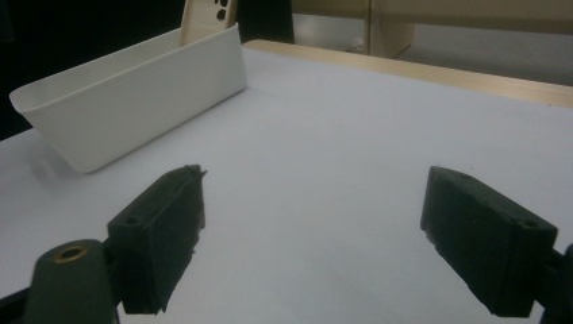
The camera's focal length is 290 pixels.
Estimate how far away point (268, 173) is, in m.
0.302
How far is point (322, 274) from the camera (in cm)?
21.0
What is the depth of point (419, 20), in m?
1.582
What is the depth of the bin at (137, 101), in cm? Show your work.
Real size ≈ 26.1 cm
Edge pixels: (43, 136), (238, 34)
Apparent size = sqrt((238 - 43)^2 + (136 - 34)^2) = 220 px
Distance from the camera = focal length * real size / apparent size = 290 * 26.1 / 220 = 34.4 cm
